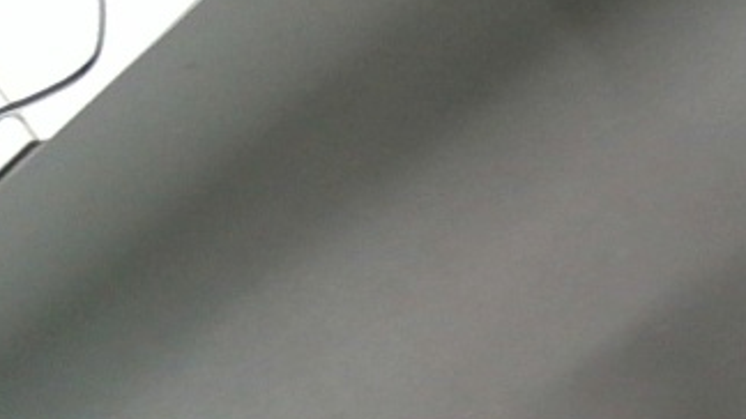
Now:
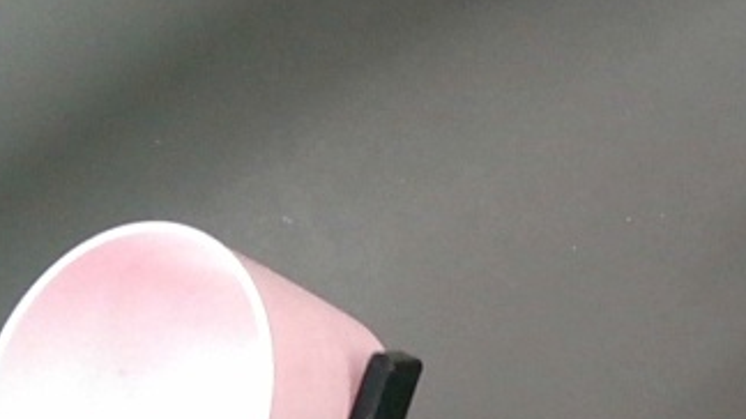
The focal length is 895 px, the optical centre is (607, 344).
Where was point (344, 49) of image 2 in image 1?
[216, 283]
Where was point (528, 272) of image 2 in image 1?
out of view
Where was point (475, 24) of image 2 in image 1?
[322, 255]
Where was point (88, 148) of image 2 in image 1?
[11, 379]
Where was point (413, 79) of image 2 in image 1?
[275, 304]
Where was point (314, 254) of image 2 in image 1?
out of view
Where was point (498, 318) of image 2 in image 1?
out of view
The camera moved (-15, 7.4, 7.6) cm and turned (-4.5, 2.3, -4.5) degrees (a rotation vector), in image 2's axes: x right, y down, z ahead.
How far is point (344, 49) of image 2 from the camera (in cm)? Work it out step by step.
Match in image 1: (216, 283)
Lens distortion: small
Corrected for the turn = (216, 283) rotated by (4.5, -2.3, 4.5) degrees = (177, 177)
Parallax in x = 177 - 344 = -167 px
Pixels from centre = 177 - 607 = -430 px
Depth = (focal length * move right - pixels from centre * move ahead) / parallax = (895 * (-15) - (-430) * 7.6) / (-167) = (-13425 - (-3268)) / (-167) = -10157 / (-167) = 60.8 cm
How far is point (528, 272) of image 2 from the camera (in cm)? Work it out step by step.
Match in image 1: out of view, so can't triangulate
Depth: about 62.9 cm
